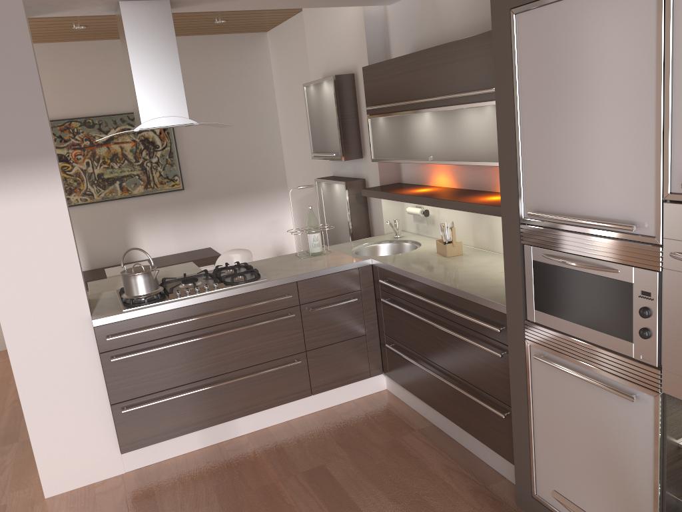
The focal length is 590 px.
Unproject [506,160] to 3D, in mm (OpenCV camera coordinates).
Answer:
(628, -362, 2240)

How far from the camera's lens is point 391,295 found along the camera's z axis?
11.2 feet

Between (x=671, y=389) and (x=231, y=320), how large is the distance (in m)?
2.19

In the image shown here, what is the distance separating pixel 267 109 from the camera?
622 cm

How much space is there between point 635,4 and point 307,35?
3.53 metres

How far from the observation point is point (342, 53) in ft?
14.1

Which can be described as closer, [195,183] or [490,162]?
[490,162]

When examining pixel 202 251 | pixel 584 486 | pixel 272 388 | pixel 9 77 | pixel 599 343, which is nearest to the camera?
pixel 599 343

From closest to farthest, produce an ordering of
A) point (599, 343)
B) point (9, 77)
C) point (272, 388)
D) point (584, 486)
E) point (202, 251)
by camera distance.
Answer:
point (599, 343) < point (584, 486) < point (9, 77) < point (272, 388) < point (202, 251)

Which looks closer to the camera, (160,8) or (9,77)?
(9,77)

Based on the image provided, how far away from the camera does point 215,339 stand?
325 centimetres

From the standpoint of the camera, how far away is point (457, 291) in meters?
2.79

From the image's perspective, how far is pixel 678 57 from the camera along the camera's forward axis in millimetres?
1559

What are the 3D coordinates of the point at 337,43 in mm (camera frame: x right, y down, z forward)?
(-27, -1562, 4349)

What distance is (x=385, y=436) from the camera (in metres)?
3.30

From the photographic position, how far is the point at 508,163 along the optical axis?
223cm

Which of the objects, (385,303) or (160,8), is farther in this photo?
(385,303)

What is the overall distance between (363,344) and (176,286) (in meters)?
1.18

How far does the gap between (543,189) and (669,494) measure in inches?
42.3

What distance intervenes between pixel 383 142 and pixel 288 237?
3034mm

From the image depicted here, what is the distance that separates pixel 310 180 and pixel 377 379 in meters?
2.55

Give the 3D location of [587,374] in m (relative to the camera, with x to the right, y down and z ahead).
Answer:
(0.87, 0.42, 2.09)

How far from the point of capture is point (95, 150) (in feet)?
18.3
